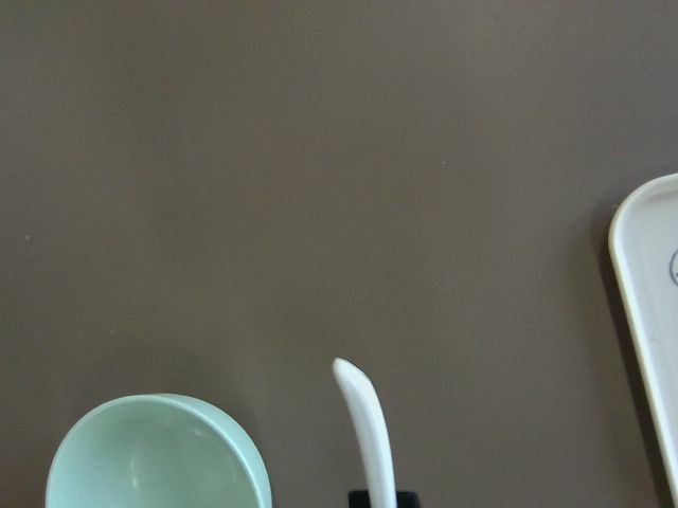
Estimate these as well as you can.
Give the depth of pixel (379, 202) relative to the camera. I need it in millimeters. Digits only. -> 301
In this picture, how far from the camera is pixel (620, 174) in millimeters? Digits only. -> 273
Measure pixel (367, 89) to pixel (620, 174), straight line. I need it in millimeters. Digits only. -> 154
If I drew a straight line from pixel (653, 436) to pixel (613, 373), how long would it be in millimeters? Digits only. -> 39
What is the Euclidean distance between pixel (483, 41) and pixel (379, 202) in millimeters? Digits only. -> 113
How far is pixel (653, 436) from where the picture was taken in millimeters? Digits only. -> 266
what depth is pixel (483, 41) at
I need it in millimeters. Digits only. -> 290
